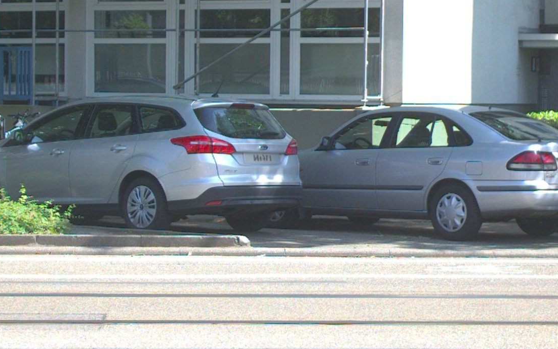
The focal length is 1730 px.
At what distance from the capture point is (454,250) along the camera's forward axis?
17.0 metres

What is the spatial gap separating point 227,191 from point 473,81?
38.8 ft

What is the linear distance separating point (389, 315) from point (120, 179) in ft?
23.8

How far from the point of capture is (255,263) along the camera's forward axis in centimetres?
1569

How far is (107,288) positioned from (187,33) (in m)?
14.9

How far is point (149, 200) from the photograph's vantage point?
1811 cm

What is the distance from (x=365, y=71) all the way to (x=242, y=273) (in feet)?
41.0

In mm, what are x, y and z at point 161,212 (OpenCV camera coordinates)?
(-1225, 399, 18106)

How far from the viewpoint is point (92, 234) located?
17.6 meters

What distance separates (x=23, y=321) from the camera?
11431 mm

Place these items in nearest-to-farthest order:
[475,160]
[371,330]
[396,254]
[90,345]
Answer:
[90,345]
[371,330]
[396,254]
[475,160]

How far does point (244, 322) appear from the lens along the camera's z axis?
11383mm

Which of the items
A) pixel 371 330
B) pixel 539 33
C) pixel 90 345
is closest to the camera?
pixel 90 345

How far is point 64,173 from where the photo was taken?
19.0 metres

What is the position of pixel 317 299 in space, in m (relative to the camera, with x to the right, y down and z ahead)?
(0.28, 0.92, 12.81)

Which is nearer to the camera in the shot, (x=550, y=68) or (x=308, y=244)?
(x=308, y=244)

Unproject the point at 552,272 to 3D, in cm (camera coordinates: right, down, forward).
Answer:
(237, 84, 1507)

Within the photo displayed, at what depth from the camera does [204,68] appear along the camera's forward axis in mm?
27727

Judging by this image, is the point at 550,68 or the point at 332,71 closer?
the point at 332,71

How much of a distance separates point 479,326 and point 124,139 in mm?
7926

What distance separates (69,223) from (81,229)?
14 centimetres

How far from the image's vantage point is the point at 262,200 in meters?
17.9

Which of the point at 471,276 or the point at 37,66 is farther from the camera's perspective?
the point at 37,66
